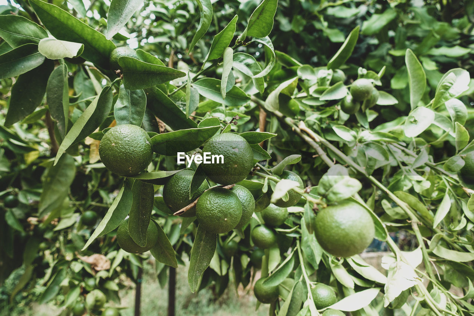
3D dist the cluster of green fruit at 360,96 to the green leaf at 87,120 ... 40cm
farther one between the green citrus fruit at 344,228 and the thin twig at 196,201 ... The thin twig
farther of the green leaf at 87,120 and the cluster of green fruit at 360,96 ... The cluster of green fruit
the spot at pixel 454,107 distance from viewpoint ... 46cm
